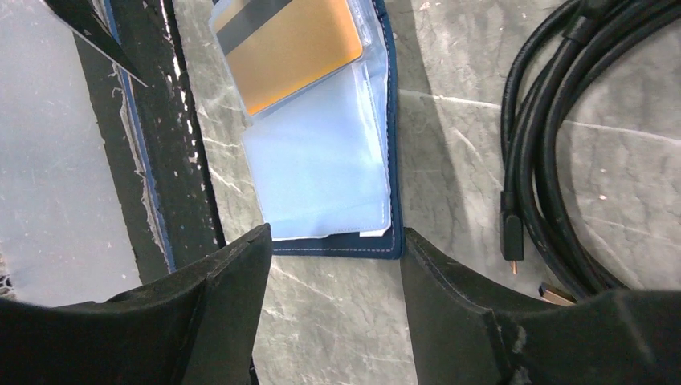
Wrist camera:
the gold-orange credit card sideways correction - left 0.8 inches
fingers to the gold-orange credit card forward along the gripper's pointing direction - 3.0 inches
